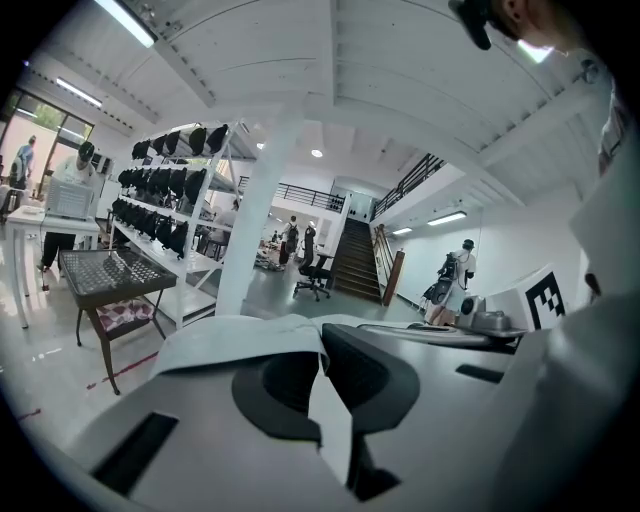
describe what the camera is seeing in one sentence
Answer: A fisheye view of a bright white workshop-like room with a rack of black items on the left, a staircase in the middle, several people around, and gripper parts in the foreground.
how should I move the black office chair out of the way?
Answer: Roll it gently by the backrest.
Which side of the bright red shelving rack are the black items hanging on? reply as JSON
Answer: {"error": "the shelving rack is white, not red", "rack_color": "white", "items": "black items are lined up along its shelves"}
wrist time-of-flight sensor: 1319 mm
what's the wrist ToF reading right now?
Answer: 1319 mm
Looking from the camera, how much further away is the point seen at [315, 275] than point [189, 299]? [meters] Round it.
Answer: 1.2
What's the range from the camera to point [401, 259]? [meters] Round it.
Answer: 3.0
What's the camera's distance to the white pillar seen at [261, 220]? [meters] Round it.
Answer: 1.4
